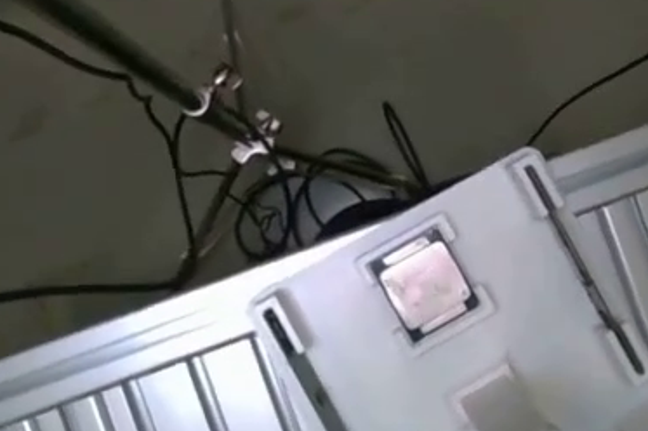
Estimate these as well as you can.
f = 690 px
Check this for me: is the square chip wider than 6 centimeters? Reply YES or NO.
=> NO
Which lateral direction should the white tray @ x=520, y=240 be displaced in so that it is horizontally centred in the frame, the camera remaining stationary?
=> Left
What camera-frame translation would place the white tray @ x=520, y=240 exactly where the square chip @ x=426, y=285 is (left/right, up/down, forward/back)? Use cm.
=> Left: 5.6 centimeters, then down: 2.5 centimeters, then back: 1.6 centimeters
